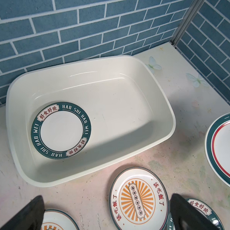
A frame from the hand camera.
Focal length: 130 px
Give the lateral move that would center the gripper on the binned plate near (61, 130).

Left: 14.3 cm

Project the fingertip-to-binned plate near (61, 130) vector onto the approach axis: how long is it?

31.0 cm

